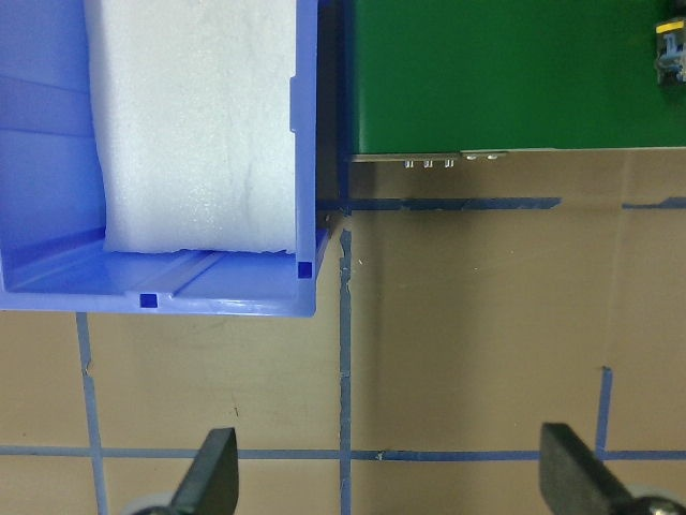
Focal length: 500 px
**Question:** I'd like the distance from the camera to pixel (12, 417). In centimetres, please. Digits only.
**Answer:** 47.4

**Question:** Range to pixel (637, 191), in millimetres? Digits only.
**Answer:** 421

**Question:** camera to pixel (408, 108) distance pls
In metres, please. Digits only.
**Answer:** 0.336

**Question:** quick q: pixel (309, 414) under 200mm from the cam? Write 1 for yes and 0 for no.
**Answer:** 0

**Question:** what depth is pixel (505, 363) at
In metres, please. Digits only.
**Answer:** 0.453

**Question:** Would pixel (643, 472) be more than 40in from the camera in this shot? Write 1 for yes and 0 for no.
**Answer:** 0

